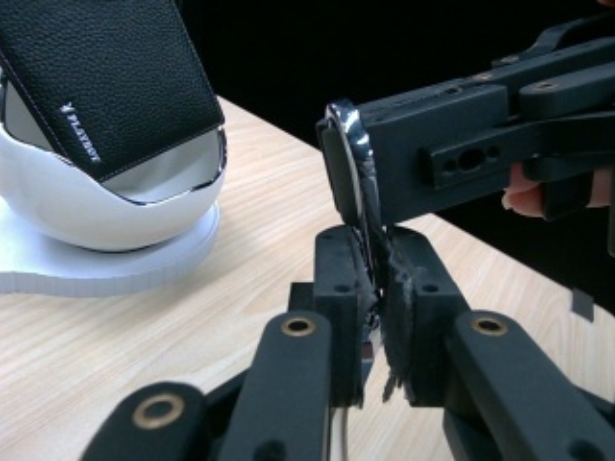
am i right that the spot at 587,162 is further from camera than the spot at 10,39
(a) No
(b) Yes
a
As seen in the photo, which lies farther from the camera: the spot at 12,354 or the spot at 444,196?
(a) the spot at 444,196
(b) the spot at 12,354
b
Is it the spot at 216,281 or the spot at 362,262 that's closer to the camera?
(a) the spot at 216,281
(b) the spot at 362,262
b
